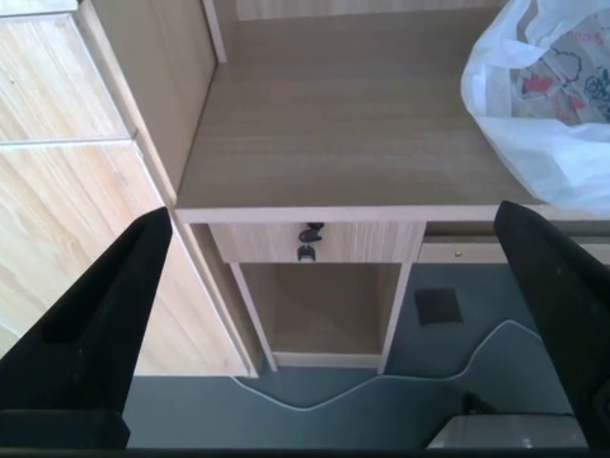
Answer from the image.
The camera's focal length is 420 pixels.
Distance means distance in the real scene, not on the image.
Determine the distance from the spot at <263, 33> to the spot at <172, 199>.
401 mm.
Determine the distance from the spot at <348, 253> to the bag at <583, 103>.
375 mm.
Determine the distance from the spot at <332, 59> to the spot at <601, 148>.
410 mm.
Determine the distance from the spot at <454, 218> to the spot at <192, 393>.
790 mm.
Estimate depth: the bag at <583, 103>.
584 mm.
